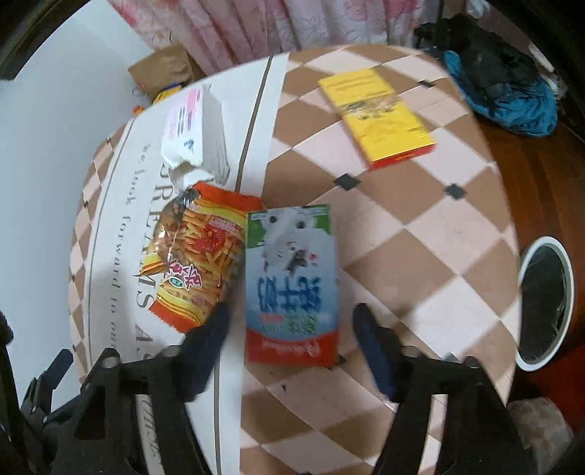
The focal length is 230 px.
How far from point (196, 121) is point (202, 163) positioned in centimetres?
5.1

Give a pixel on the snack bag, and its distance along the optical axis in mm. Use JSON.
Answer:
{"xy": [193, 256], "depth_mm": 161}

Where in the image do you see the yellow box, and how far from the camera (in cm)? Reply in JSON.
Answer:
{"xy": [376, 117], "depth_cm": 14.5}

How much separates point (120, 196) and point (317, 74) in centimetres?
27.6

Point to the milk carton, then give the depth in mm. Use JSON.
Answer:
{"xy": [290, 281], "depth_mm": 122}

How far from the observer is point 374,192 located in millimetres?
149

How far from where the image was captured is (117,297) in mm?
203

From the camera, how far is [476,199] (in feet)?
0.415

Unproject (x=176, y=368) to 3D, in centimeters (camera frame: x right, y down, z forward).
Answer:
(-4.4, 4.6, 7.0)

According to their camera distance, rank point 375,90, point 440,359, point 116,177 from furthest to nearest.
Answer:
point 116,177 > point 375,90 > point 440,359

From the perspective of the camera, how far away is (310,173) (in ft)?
0.537

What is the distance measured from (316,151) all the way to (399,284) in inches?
4.58

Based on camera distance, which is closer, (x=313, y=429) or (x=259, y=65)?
(x=313, y=429)

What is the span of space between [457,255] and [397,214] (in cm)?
5.4

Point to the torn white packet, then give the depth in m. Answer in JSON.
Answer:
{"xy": [193, 128], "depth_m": 0.159}

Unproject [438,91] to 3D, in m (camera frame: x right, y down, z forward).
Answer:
(0.146, -0.154, 0.145)

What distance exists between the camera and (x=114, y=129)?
0.578 meters

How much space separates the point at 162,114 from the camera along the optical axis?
9.23 inches

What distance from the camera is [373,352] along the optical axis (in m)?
0.084

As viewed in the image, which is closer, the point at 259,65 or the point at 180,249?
the point at 180,249

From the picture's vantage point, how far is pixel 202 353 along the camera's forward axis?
8.0cm
